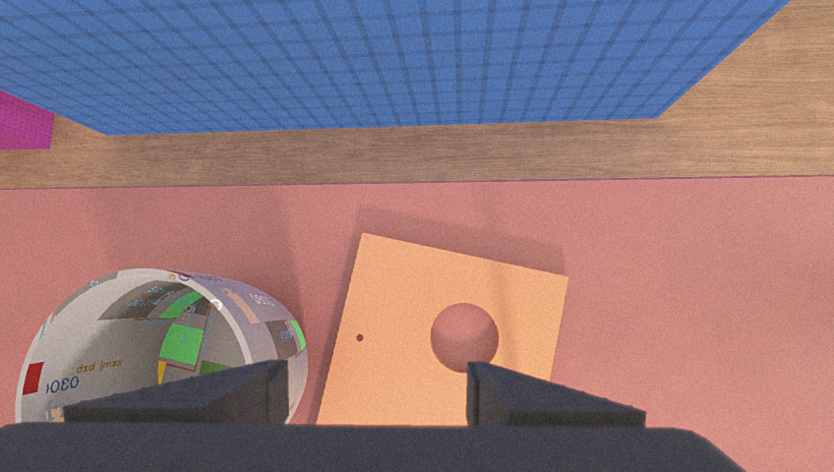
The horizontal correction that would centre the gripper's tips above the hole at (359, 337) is 6 centimetres.
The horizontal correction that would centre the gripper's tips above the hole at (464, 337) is 3 centimetres.
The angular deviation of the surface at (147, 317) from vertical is 8 degrees.
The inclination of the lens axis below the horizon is 80 degrees.
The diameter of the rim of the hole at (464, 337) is 5 centimetres.
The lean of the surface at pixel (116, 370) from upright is 6 degrees.
